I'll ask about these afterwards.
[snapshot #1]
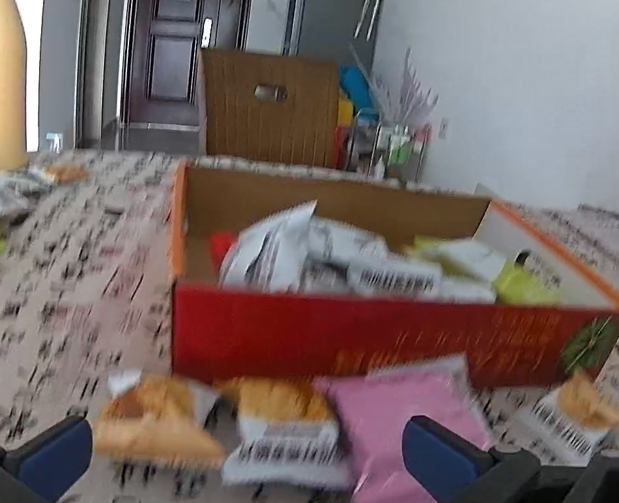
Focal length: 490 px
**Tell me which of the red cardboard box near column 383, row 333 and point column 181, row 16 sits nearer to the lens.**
The nearer one is the red cardboard box near column 383, row 333.

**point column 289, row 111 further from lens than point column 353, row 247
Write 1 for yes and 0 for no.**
1

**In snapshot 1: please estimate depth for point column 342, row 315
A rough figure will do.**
Maybe 25 cm.

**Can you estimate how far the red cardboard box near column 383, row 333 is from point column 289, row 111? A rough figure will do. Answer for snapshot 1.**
About 109 cm apart.

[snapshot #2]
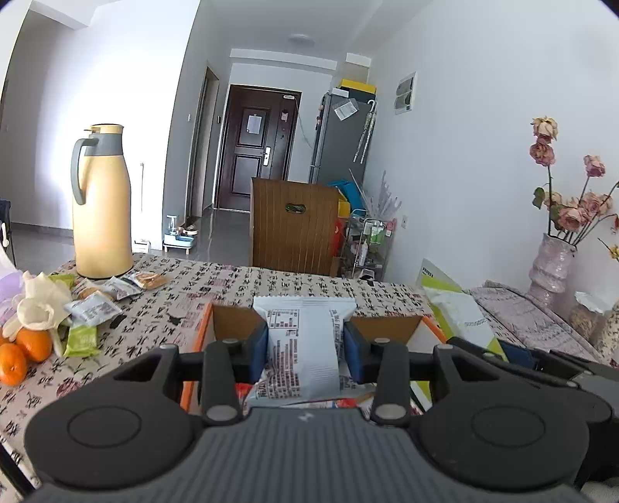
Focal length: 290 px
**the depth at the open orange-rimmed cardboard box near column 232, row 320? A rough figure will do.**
Around 38 cm.

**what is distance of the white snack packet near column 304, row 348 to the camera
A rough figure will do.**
The depth is 13 cm.

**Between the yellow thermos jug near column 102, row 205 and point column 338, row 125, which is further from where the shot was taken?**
Point column 338, row 125, by depth.

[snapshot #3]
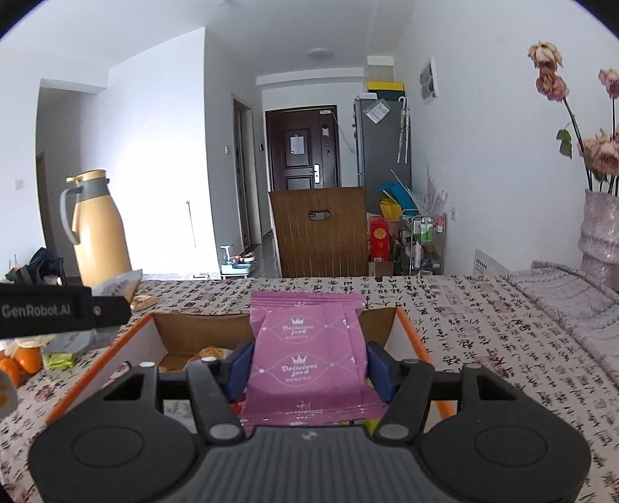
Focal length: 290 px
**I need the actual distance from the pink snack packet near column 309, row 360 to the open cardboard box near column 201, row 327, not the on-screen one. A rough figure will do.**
About 27 cm apart.

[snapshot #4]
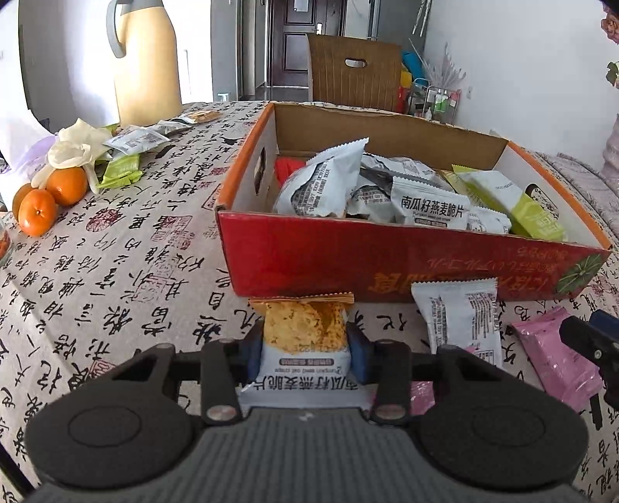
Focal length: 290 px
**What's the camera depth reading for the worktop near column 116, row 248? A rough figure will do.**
Depth: 22 cm.

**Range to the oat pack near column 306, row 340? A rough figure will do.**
I'd say 13 cm.

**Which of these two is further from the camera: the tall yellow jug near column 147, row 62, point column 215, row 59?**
Point column 215, row 59 is farther.

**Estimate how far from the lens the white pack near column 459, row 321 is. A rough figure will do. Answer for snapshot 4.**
Roughly 15 cm.

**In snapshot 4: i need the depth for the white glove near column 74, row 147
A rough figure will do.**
It's 26 cm away.

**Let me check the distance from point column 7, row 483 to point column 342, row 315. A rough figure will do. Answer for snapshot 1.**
Estimated: 19 cm.

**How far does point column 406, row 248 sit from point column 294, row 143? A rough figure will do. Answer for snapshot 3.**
Best guess: 320 cm.

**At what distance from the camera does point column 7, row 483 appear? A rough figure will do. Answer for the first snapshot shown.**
It's 7 cm away.

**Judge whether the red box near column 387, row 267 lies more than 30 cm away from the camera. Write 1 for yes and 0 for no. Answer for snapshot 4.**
0

